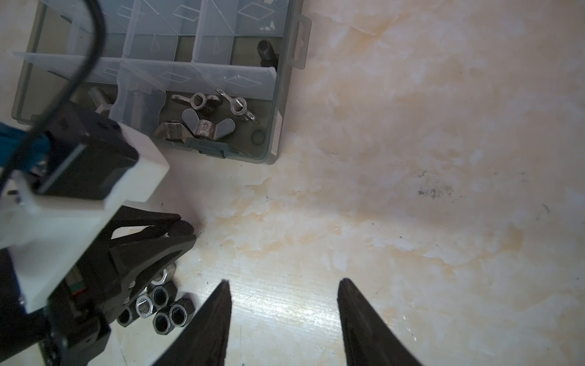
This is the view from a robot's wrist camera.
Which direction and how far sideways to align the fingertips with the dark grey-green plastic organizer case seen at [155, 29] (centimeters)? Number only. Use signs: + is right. -13.0
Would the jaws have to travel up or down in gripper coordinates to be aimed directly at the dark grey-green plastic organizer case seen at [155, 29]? up
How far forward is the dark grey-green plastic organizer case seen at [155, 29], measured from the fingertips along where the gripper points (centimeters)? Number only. 19.2
